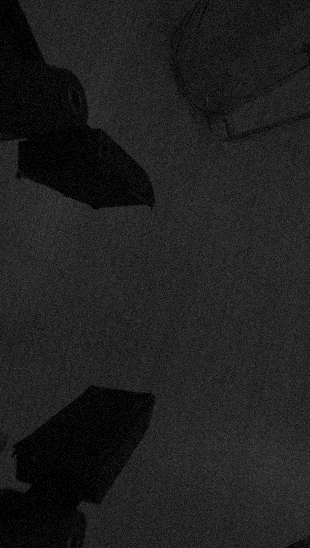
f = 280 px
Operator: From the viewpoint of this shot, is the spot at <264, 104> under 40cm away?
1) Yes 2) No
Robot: 1)
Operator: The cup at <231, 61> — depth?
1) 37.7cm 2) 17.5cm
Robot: 2)
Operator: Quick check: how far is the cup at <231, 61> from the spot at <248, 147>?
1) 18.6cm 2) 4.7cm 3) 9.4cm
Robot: 3)
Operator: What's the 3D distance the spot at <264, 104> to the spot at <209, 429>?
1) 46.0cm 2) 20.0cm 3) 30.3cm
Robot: 3)
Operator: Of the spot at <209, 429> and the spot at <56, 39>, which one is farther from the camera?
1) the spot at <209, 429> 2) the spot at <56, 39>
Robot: 1)
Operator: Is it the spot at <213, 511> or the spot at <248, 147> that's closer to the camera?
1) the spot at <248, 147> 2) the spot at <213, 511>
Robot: 2)
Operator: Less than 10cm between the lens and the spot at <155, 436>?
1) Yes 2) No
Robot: 2)
